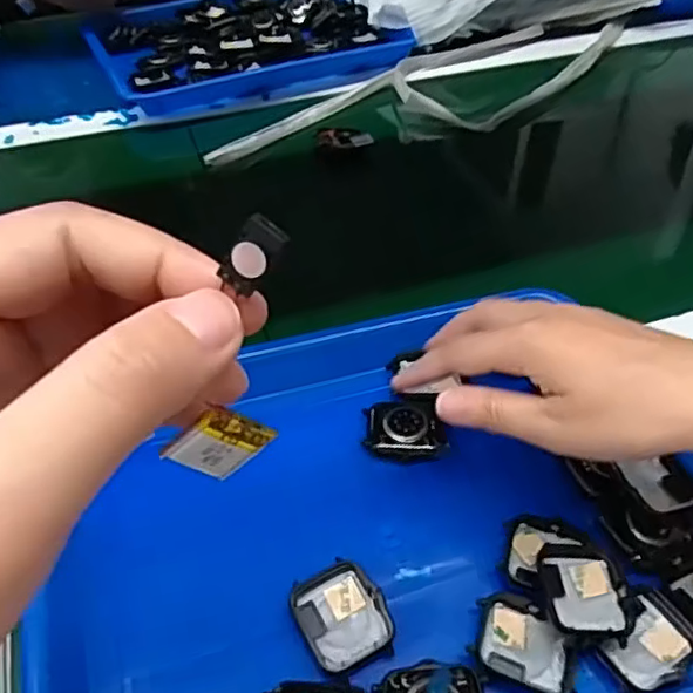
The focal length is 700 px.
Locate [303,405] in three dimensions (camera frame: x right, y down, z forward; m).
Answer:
(-0.024, 0.032, 0.387)

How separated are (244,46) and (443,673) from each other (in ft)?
2.19

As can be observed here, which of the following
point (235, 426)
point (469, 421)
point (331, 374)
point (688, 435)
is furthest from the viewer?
point (331, 374)

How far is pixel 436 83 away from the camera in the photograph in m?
0.78

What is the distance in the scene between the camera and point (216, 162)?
61.9cm

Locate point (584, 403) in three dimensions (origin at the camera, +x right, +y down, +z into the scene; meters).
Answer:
(0.097, 0.023, 0.283)

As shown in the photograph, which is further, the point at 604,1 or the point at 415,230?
the point at 415,230

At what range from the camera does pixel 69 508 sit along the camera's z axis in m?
0.10

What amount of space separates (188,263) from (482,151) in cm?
193.2

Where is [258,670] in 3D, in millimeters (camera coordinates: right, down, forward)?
(-38, 140, 305)

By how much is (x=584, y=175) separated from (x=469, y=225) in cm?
42.6

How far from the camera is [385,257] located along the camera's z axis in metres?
1.13

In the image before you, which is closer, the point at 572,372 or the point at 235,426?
the point at 235,426

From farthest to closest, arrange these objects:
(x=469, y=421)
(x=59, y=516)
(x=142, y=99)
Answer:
(x=142, y=99) → (x=469, y=421) → (x=59, y=516)

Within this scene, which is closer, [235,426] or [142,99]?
[235,426]

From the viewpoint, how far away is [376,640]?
305 mm

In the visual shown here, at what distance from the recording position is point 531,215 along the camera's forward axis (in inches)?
78.26

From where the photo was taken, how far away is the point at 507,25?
0.79m

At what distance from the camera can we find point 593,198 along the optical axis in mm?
1703

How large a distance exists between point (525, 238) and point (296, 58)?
4.626 ft

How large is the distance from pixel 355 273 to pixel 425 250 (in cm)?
13.2

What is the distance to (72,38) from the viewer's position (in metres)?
0.81

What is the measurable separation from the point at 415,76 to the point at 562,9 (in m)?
0.21
